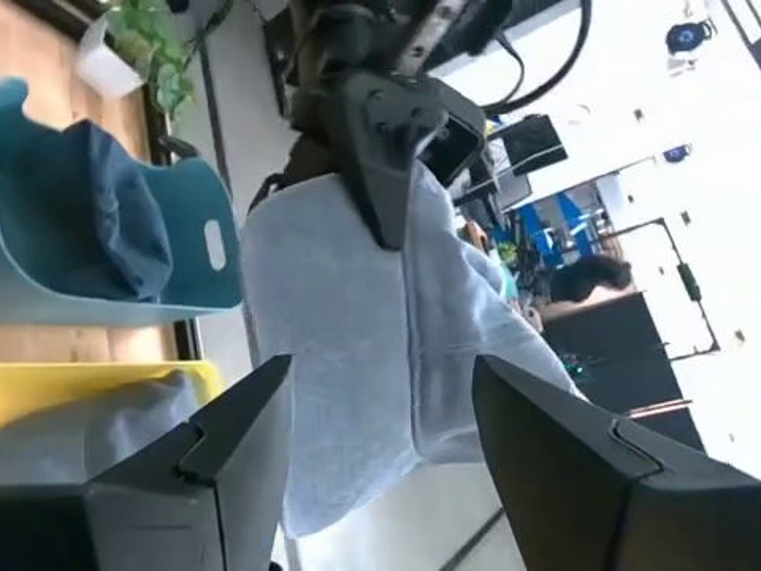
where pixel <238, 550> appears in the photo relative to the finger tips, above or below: below
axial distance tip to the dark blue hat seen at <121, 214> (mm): 345
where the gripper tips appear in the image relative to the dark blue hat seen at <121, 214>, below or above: below
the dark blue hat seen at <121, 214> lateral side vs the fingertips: left
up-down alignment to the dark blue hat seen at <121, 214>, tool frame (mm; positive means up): -43
